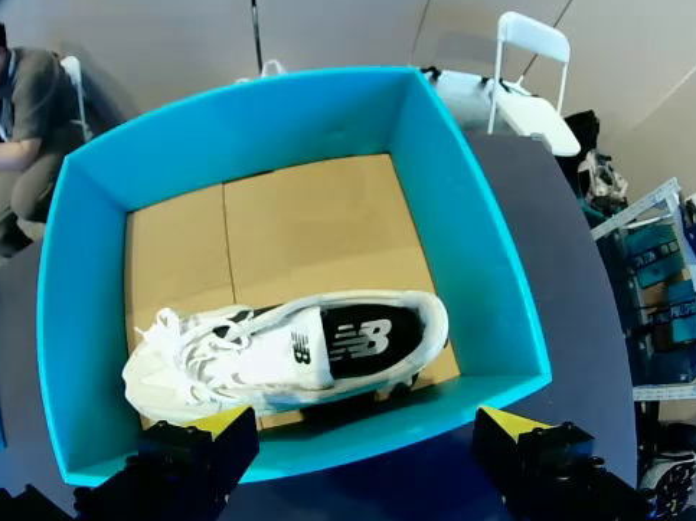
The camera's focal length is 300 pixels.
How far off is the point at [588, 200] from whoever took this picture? 1201 millimeters.
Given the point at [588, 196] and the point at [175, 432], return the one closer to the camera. The point at [175, 432].
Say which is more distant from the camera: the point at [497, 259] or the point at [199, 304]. The point at [199, 304].
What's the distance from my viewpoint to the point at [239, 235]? 323 millimeters.
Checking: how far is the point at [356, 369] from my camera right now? 241 millimeters.
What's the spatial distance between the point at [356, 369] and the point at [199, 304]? 179 millimeters.
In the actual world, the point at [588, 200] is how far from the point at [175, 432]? 1765 millimeters.
